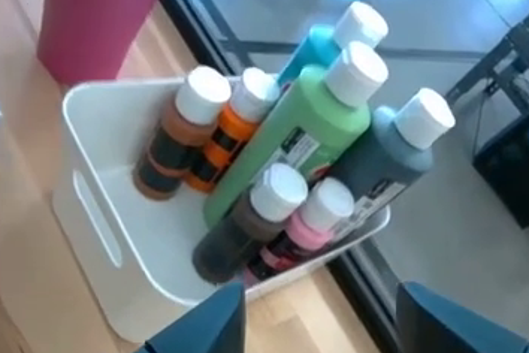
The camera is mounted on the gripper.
Which side of the paint bottle @ (190,111) is the white cap @ (423,118) not on, right or left?
Answer: left
For a person standing opposite the camera and facing it, which side of the white cap @ (423,118) is the paint bottle @ (190,111) on from their point of view, right or left?
Answer: right
